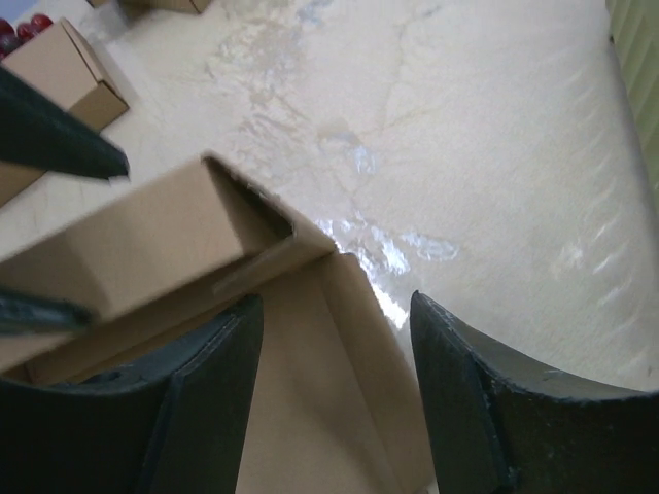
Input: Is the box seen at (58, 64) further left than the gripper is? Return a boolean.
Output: True
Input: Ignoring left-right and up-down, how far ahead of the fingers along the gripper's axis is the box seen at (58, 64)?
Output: 264 millimeters forward.
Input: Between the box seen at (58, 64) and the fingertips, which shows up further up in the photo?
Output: The box seen at (58, 64).
